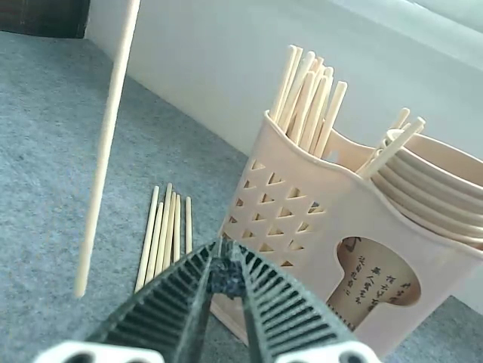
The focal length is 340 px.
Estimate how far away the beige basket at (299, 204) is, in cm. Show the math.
Real size ≈ 13.5 cm
Edges: (251, 154), (440, 303)
Size in the image = √((440 − 251)² + (303 − 154)²) = 241 px
Distance from the camera = focal length × real size ÷ size in the image = 340 × 13.5 ÷ 241 = 19.0 cm
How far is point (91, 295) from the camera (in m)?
0.241
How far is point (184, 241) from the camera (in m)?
0.325
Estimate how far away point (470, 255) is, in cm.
16.5
